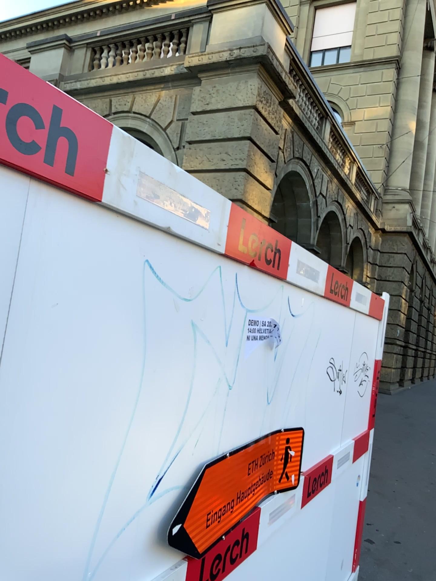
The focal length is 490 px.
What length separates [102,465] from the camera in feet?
3.23

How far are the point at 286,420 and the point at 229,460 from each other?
488 mm

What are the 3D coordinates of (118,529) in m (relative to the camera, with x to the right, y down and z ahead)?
(-0.21, 0.53, 1.05)

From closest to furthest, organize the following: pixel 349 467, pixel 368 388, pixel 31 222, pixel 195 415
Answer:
pixel 31 222
pixel 195 415
pixel 349 467
pixel 368 388

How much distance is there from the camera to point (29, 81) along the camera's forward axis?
0.74 m

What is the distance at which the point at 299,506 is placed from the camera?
2.18m

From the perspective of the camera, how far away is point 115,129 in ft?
3.08

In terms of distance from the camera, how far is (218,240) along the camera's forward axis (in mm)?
1314

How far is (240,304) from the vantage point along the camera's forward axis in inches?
59.3

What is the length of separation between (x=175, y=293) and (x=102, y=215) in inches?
12.4

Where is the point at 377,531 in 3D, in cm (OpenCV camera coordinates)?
(148, 228, 448)

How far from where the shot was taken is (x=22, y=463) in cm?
80

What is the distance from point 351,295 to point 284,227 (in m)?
1.19

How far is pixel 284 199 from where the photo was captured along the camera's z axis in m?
1.72

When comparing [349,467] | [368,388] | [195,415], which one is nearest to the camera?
[195,415]

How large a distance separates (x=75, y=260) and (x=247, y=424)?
3.15 feet

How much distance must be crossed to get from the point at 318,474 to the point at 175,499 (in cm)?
118

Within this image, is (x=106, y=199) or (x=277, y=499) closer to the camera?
(x=106, y=199)

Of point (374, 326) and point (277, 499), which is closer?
point (277, 499)

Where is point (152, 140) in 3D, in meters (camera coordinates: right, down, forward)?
(-0.14, -0.31, 1.05)

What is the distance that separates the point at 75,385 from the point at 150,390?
25 cm

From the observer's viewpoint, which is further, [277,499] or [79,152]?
[277,499]

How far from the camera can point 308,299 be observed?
2.10 metres
